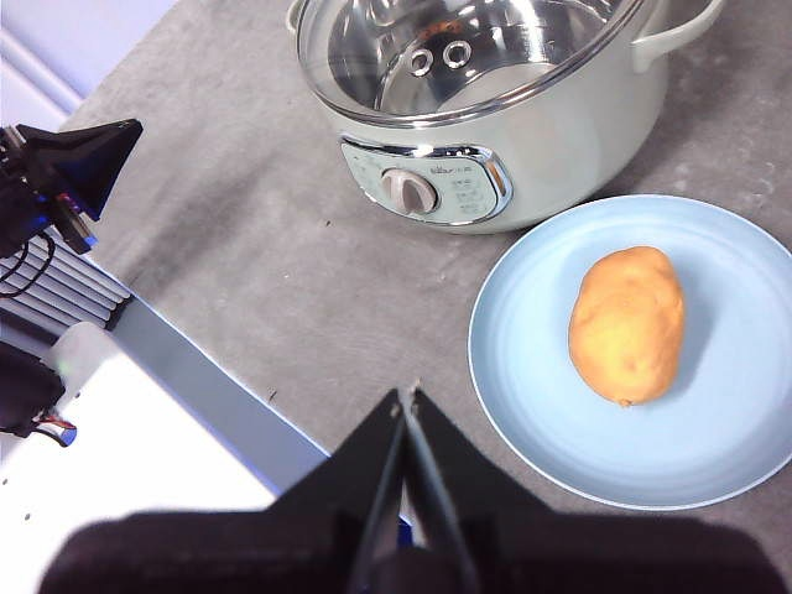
In this photo, would you say the plate @ <691, 448> is down or up from the knob @ <411, 192>?
Answer: down
For a robot that picked up the knob @ <411, 192>, which way would it carry it to reach the potato @ <628, 314>, left or right in the frame?
Answer: right
In camera depth, does carrying the lid @ <389, 62> to the potato @ <628, 314> take it farther from the lens or closer to the lens?
Answer: closer
